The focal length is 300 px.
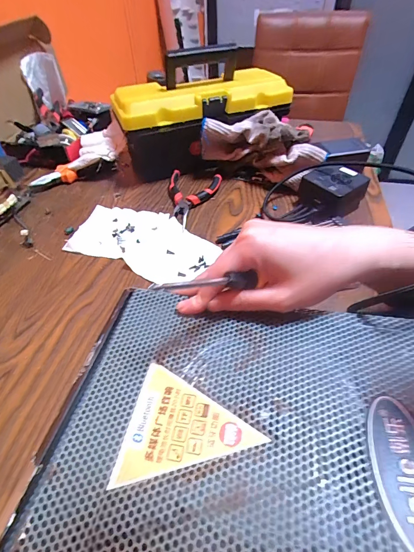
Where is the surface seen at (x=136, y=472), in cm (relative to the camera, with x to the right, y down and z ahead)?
(-3.7, 10.3, 15.8)

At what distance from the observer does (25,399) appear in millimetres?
290

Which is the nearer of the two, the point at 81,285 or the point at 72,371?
the point at 72,371

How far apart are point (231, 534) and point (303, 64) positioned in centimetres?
132.1

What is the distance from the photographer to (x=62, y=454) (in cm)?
17.9

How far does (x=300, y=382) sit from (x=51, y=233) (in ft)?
1.35

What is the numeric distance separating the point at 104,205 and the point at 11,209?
144 millimetres

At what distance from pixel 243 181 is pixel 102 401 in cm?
43.8

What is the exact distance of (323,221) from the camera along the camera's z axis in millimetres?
444

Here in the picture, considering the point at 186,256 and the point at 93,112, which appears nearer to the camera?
the point at 186,256

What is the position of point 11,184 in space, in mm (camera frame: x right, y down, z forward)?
(-307, -144, 474)

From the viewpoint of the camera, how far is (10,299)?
37.1 cm

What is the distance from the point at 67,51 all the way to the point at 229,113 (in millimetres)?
1229

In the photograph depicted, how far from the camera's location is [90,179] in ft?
1.81

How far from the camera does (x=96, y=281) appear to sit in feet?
1.28

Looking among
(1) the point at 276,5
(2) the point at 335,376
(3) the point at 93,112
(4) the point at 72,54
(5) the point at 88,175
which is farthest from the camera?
(4) the point at 72,54

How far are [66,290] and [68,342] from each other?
3.05 inches

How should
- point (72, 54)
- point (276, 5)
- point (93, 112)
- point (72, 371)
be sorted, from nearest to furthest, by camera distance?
point (72, 371) → point (93, 112) → point (276, 5) → point (72, 54)

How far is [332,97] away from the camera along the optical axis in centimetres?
113.7

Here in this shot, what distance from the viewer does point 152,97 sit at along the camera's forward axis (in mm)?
466

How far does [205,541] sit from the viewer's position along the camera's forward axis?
145mm

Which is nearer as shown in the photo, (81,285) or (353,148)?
(81,285)

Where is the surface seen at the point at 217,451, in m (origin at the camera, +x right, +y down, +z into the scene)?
(0.005, 0.094, 0.161)
